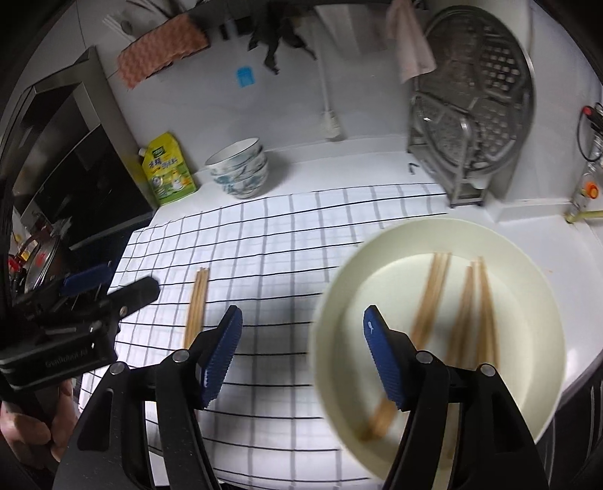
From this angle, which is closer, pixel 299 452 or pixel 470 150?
pixel 299 452

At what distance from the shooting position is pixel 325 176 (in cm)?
46.4

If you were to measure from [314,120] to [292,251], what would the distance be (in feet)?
1.010

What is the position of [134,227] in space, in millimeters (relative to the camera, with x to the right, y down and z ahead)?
(-461, -83, 513)

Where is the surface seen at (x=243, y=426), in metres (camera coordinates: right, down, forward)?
(-0.067, 0.191, 0.206)

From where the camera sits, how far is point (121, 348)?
0.943 ft

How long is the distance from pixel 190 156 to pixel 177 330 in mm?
419

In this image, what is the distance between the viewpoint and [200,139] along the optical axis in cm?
46.1

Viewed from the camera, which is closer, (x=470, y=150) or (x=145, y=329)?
(x=470, y=150)

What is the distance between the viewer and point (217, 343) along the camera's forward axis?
8.4 cm

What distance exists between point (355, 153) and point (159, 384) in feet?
1.811

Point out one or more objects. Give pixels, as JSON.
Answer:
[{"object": "plate", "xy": [528, 260]}]

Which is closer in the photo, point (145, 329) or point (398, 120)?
point (145, 329)

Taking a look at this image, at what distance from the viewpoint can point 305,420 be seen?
20.4 cm

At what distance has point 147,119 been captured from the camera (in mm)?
392

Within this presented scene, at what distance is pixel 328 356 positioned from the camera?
219mm

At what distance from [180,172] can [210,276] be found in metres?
0.322

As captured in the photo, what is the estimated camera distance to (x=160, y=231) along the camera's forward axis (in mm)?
442
